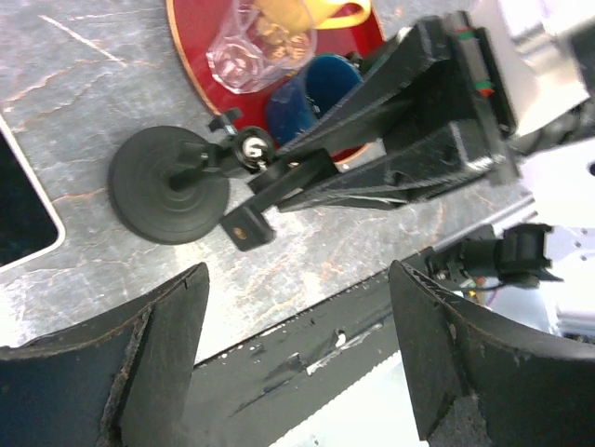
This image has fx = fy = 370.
**Is the distance from the camera to the phone at x=19, y=209 greater than the distance to point x=203, y=359? (yes/no)**
no

**quick check: point x=9, y=331 or point x=82, y=338 closer to cam?**
point x=82, y=338

**I'd like the distance from the camera to point x=371, y=294. Answer in cm. Digits only.**
48.8

